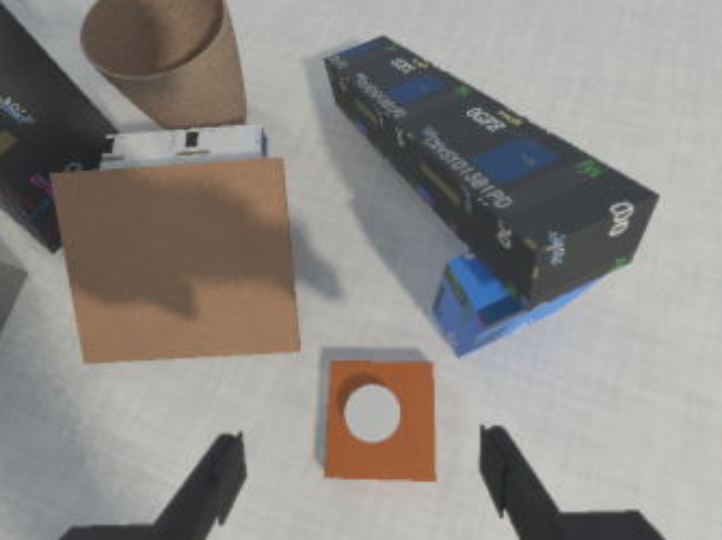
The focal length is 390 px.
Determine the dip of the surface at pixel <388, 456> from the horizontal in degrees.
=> 0°
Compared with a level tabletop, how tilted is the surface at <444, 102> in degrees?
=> 23°
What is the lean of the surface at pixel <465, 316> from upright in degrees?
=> 1°
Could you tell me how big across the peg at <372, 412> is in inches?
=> 1.1in
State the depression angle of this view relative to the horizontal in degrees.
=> 66°
